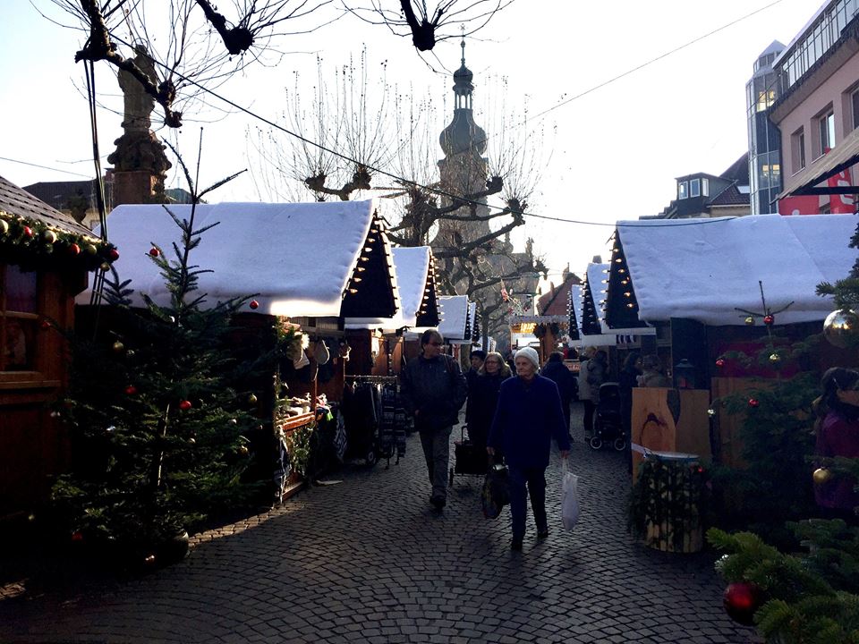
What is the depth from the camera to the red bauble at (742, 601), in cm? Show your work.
Edge pixels: (743, 582), (743, 625)
Actual size parallel to the image plane ≈ 15.4 cm
Apparent size = 625 − 582 = 43 px
Focal length ≈ 720 px
Distance = focal length × actual size / apparent size = 720 × 15.4 / 43 = 257.9 cm
